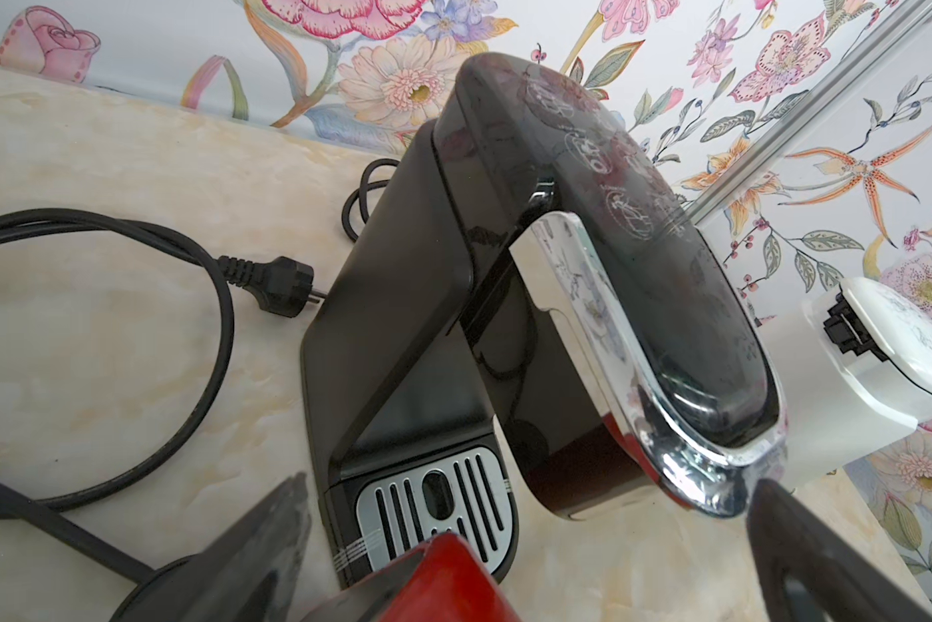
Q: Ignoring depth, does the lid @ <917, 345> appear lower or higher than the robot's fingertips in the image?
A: In the image, the lid @ <917, 345> appears higher than the robot's fingertips.
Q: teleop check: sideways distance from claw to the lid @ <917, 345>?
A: Something like 29.4 cm to the right.
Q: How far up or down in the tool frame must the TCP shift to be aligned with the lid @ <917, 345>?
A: It's 12.4 cm down.
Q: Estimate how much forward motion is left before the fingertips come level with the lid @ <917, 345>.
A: The lid @ <917, 345> is 21.2 cm ahead.
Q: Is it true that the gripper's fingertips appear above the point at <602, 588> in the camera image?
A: Yes.
